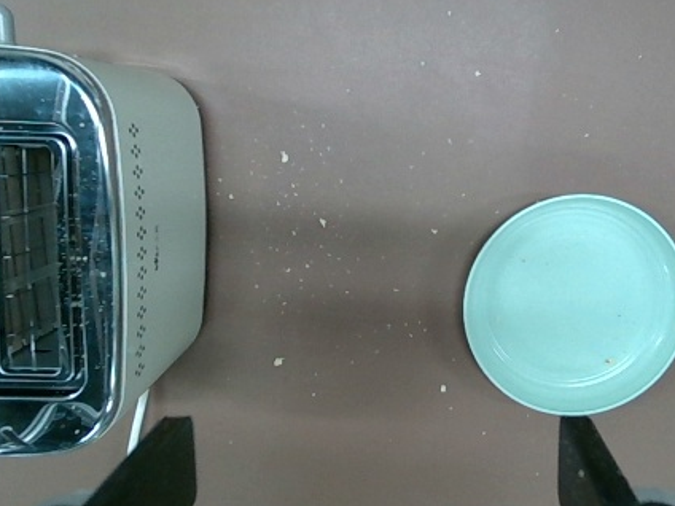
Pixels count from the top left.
How much do the fingers need to go left or right to get in line with the mint-green plate at 575,306?
[A] right: 15 cm [B] left: 15 cm
A
Which way is the silver toaster at 150,221 from the fingertips, left or right, and how far?
[A] right: 17 cm [B] left: 17 cm
B
In the gripper's camera frame: up or down to point at the silver toaster at 150,221?
[A] up [B] down
A
